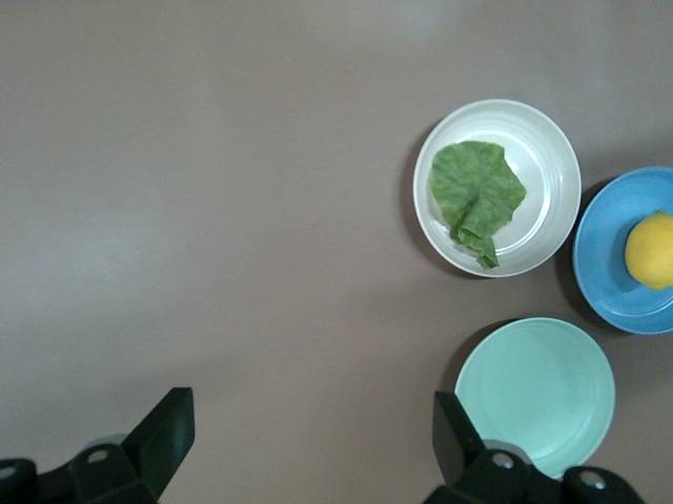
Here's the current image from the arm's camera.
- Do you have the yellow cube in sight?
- nope
- Is a beige plate in the frame?
- yep
- What lateral and vertical jog brings the TCP onto the line toward the lettuce @ 474,193?
- right: 162 mm / up: 107 mm
